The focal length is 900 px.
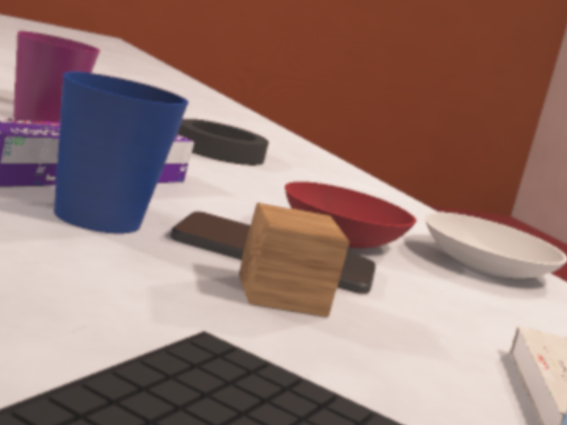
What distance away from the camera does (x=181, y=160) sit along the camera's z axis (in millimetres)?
805

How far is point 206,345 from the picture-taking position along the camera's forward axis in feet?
1.443

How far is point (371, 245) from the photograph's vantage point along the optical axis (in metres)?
0.734

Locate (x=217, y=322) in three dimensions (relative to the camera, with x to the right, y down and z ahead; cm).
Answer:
(-3.7, 6.2, 51.8)

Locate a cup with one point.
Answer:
(46, 72)

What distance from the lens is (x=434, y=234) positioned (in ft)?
2.536

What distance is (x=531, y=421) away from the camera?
492 mm

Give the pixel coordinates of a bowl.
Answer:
(352, 209)

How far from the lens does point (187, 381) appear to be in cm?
39.8

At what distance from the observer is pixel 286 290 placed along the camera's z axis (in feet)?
1.830

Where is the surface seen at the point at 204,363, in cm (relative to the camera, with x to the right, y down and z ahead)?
(-3.6, 6.9, 42.6)

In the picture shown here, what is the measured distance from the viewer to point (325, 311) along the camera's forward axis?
1.857ft
